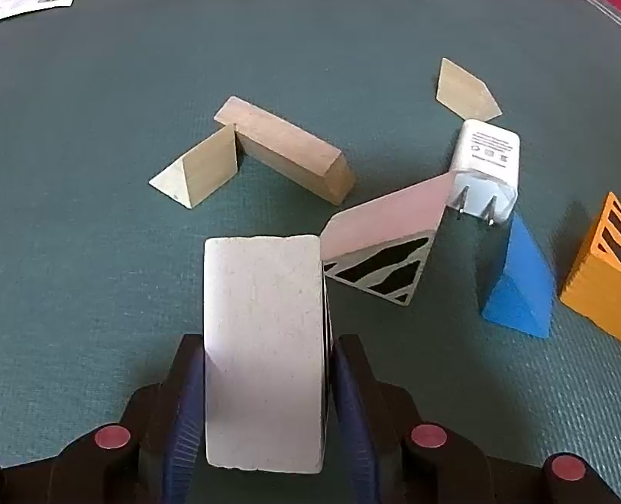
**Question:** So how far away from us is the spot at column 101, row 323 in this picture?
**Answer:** 6.0 inches.

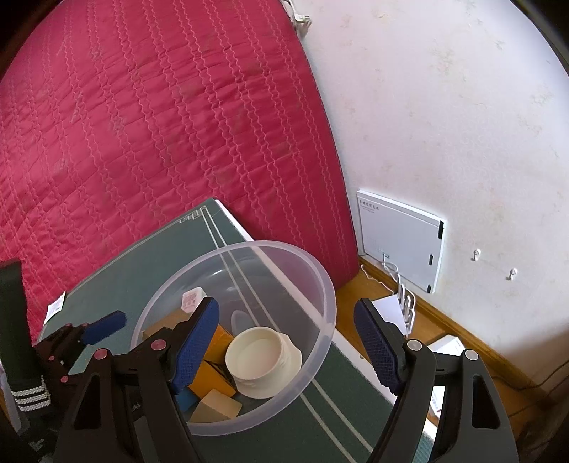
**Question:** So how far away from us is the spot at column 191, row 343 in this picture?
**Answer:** 3.0 inches.

